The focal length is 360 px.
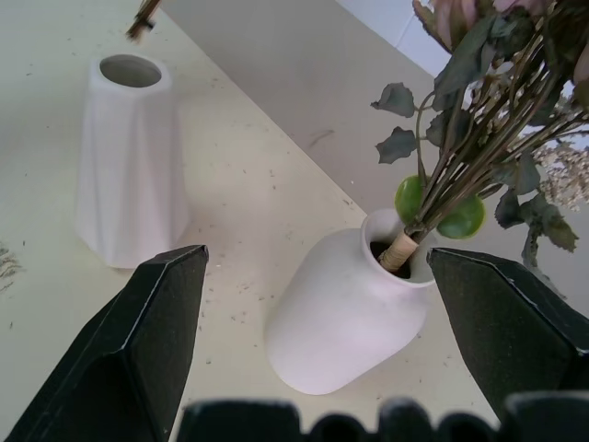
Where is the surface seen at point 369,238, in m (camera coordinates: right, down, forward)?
(0.042, 0.010, 0.195)

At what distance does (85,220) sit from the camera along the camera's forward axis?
250 mm

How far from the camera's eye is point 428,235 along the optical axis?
0.19 meters

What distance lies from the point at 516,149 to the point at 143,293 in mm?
158

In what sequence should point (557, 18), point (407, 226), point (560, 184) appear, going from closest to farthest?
point (557, 18) → point (560, 184) → point (407, 226)

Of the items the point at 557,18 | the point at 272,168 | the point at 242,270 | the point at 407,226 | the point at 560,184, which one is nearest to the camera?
the point at 557,18

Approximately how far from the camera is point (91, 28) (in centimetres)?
45.5

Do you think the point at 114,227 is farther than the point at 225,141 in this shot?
No

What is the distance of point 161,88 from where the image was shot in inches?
7.49

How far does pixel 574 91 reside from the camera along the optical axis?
0.426 feet

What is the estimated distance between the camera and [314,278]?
207 millimetres

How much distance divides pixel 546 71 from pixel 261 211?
0.26 meters

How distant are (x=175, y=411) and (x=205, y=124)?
37.8 cm

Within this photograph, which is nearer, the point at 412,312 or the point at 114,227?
the point at 412,312

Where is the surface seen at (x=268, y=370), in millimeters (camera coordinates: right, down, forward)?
(-16, 111, 267)

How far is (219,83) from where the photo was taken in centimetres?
47.7

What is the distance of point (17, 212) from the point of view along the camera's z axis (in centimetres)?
27.7

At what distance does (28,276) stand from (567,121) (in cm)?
32.2

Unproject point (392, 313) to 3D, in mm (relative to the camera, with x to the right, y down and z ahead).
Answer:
(53, 48, 187)

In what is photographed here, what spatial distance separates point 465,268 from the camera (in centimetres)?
8.8

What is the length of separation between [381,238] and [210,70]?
39.0 cm

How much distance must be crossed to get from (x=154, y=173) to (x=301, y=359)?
0.488 feet
